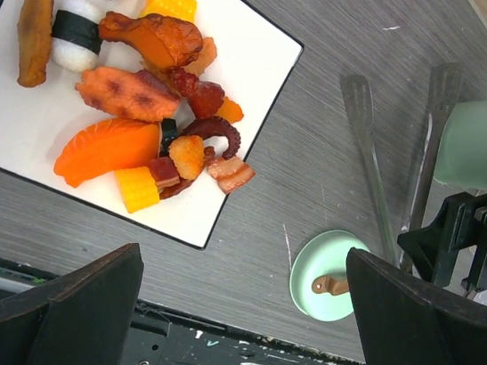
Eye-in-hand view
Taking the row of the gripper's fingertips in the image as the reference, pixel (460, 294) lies below it.
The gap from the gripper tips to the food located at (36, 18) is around 211 millimetres.
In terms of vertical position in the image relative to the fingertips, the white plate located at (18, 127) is further up.
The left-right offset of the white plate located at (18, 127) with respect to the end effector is 170 millimetres left.
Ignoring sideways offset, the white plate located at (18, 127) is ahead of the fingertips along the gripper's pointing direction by 131 millimetres.
